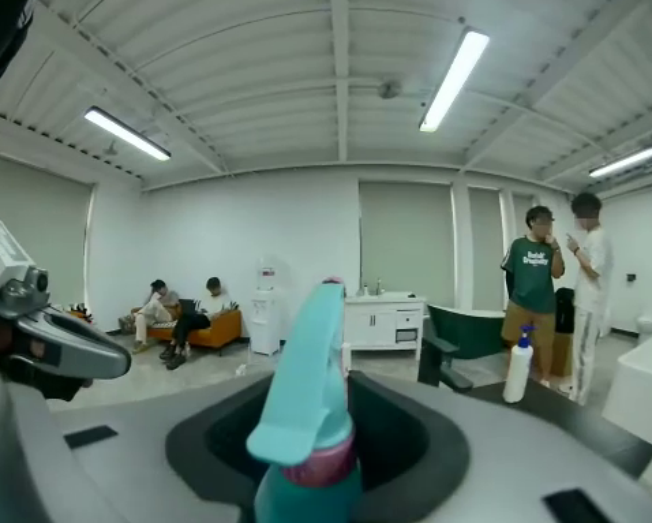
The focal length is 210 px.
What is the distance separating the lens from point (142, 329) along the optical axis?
2182mm

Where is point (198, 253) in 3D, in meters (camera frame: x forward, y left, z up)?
(3.064, 2.091, 0.153)

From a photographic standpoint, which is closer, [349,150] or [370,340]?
[370,340]

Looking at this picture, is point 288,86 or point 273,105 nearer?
point 288,86

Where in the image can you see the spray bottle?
(302, 474)

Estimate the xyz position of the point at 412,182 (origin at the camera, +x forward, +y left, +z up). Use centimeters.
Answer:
(296.5, -133.2, 122.9)

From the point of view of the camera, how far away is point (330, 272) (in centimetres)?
288.2

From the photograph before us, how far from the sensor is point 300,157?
2.847 meters

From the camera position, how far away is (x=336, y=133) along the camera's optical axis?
2425 mm

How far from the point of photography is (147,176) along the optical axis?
3031 millimetres

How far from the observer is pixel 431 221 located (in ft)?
9.608

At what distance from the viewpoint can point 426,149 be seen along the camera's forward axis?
104.36 inches

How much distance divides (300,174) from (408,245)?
1933mm

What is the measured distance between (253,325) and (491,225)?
3912mm

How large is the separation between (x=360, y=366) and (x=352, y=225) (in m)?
1.861

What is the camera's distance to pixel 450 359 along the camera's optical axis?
6.531ft

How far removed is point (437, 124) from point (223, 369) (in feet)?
11.157

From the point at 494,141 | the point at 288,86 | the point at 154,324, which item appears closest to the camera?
the point at 288,86
